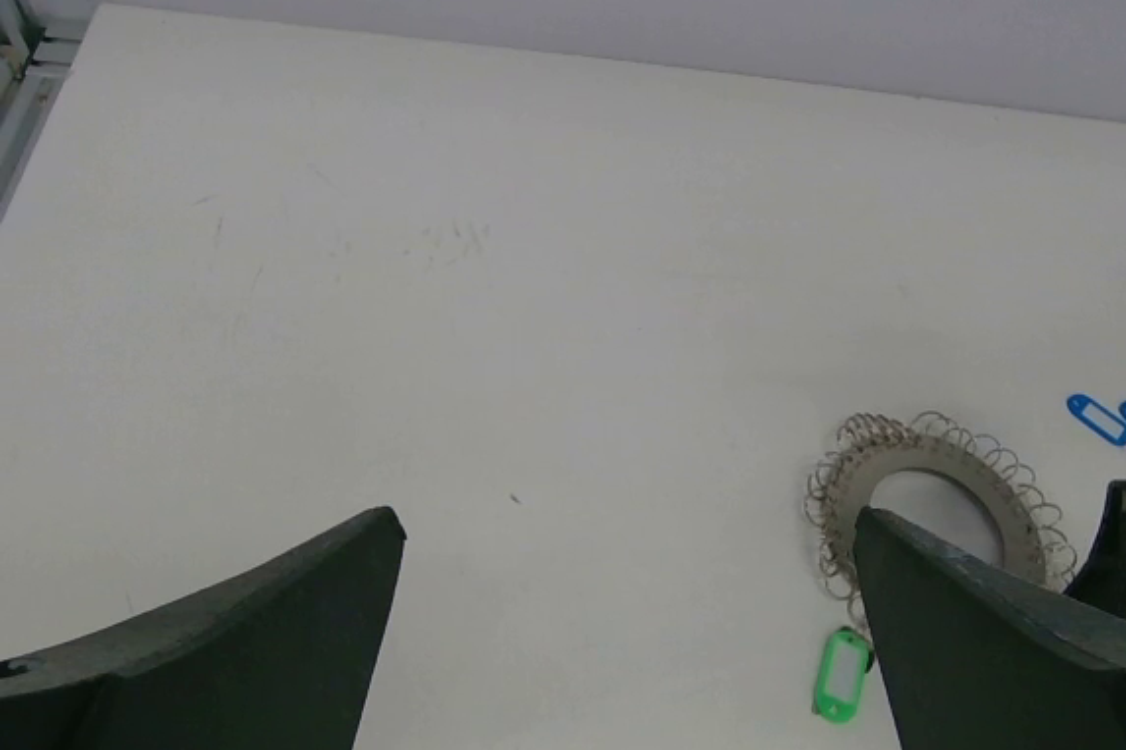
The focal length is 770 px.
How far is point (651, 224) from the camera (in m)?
0.551
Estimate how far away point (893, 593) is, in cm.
12.8
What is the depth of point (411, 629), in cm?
36.5
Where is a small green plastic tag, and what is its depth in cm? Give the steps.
Location: (845, 662)
Edge pixels: (830, 721), (854, 630)
Size in the image = √((854 - 830)² + (721 - 630)²) = 94 px
True size ≈ 5.0 cm
Distance from the camera = focal length × true size / size in the image = 770 × 5.0 / 94 = 41.0 cm
